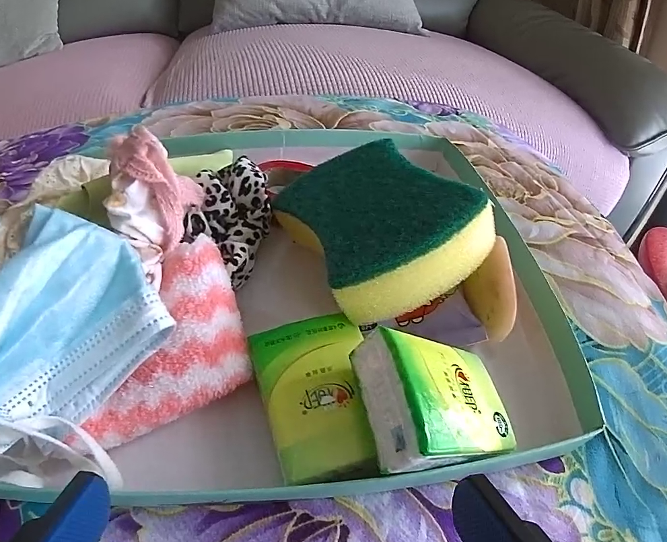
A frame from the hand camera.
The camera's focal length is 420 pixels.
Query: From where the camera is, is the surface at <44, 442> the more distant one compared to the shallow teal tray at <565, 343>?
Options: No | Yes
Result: No
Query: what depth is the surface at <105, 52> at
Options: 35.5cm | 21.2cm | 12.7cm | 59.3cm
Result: 59.3cm
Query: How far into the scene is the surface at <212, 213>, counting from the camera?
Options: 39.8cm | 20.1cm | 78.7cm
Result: 20.1cm
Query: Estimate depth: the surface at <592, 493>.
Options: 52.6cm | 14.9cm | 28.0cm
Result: 14.9cm
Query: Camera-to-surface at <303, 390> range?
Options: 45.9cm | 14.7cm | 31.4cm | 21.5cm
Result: 14.7cm
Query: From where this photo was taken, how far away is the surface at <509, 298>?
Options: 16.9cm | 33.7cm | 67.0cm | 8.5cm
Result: 16.9cm
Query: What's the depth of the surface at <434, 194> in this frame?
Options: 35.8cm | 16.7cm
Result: 16.7cm
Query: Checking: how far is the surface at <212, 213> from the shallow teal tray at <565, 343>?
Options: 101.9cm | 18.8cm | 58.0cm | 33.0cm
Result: 18.8cm
